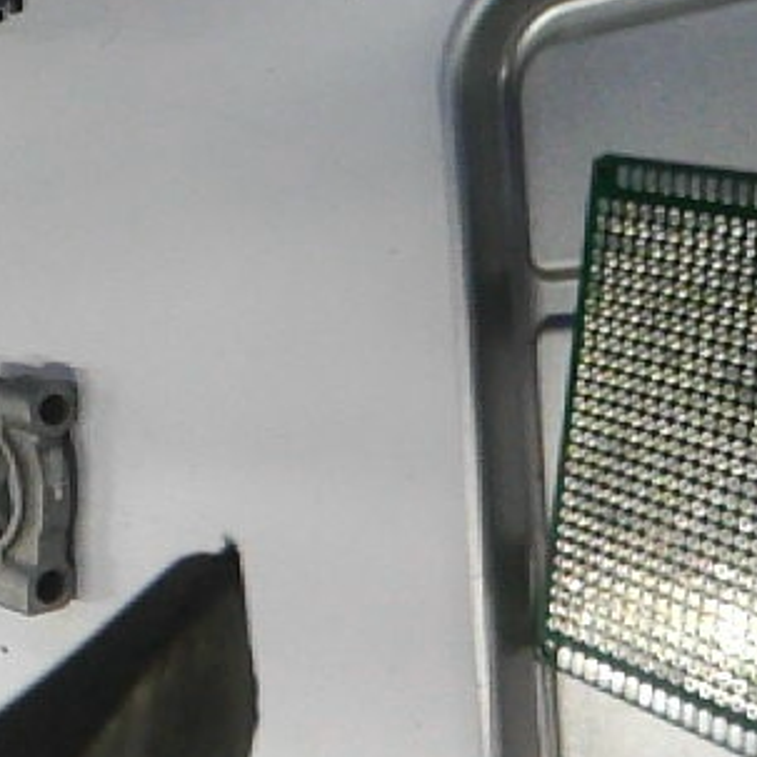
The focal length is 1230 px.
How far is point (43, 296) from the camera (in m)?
0.291
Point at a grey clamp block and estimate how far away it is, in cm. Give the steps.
Location: (13, 455)
Endpoints: (11, 608), (14, 378)
Size in pixels = √((14 − 11)² + (608 − 378)²) = 230 px
True size ≈ 5.2 cm
Distance from the camera = focal length × true size / size in pixels = 1230 × 5.2 / 230 = 27.8 cm
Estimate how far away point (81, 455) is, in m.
0.283
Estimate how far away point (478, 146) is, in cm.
19.5
